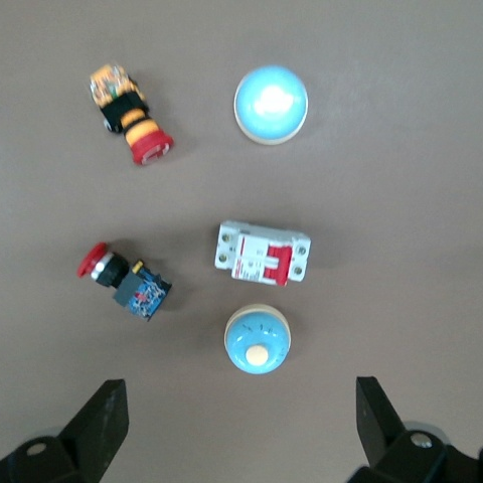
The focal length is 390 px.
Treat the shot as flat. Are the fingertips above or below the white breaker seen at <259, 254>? below
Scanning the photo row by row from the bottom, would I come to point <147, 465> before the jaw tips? yes
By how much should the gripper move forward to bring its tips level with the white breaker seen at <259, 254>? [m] 0.144 m
